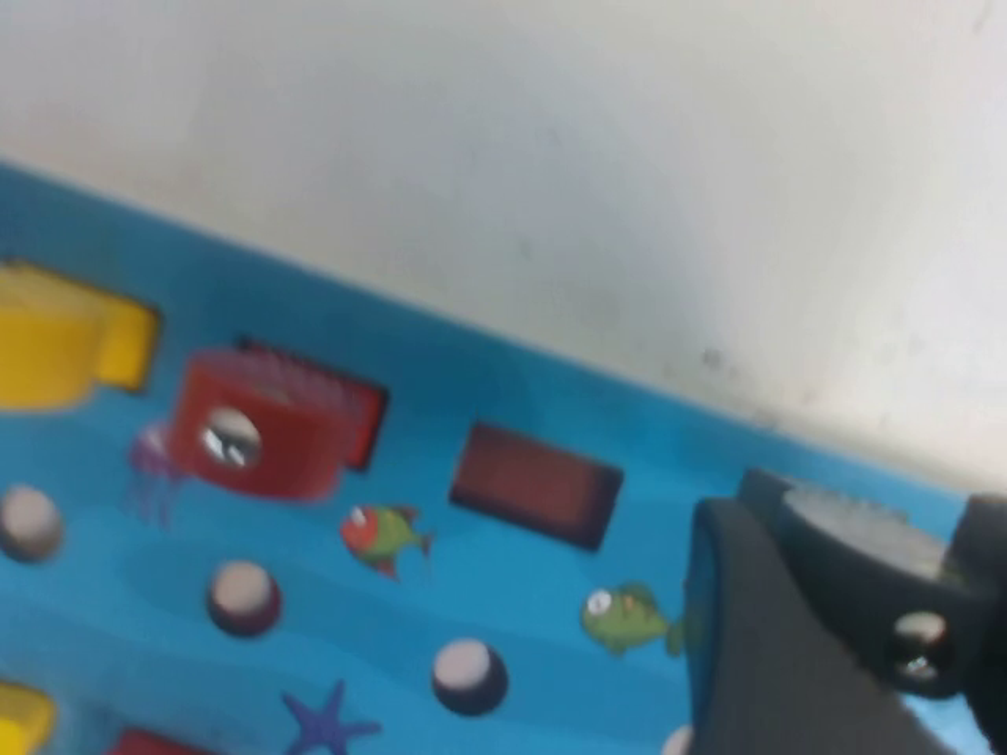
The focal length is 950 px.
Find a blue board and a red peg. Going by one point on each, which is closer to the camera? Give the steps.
Blue board: at (474, 584), depth ≈ 15.5 cm
Red peg: at (254, 427), depth ≈ 11.7 cm
Depths: 11.7 < 15.5
Closer to the camera: red peg
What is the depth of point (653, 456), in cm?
15.1
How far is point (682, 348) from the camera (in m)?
0.152
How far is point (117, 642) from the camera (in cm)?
15.9
